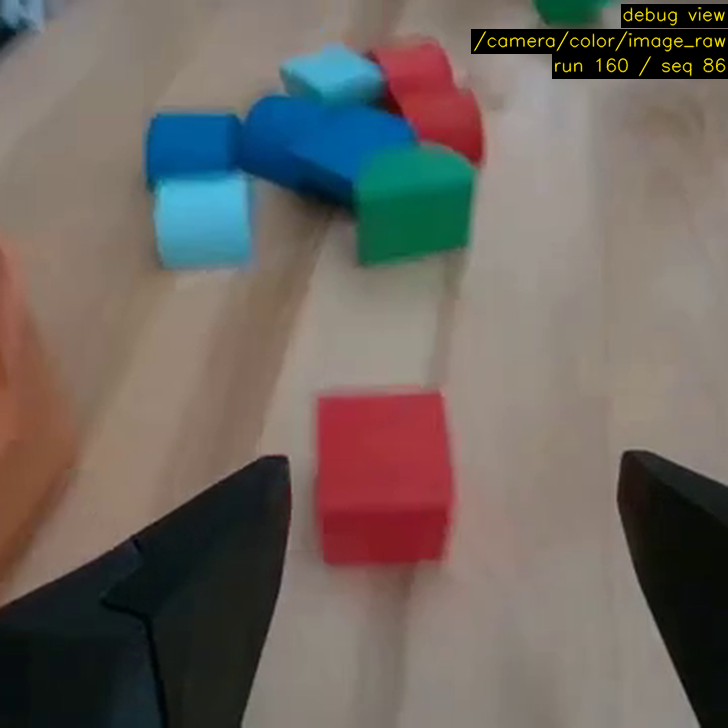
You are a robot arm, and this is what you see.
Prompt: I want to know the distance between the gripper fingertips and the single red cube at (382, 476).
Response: The single red cube at (382, 476) is 1.2 inches away.

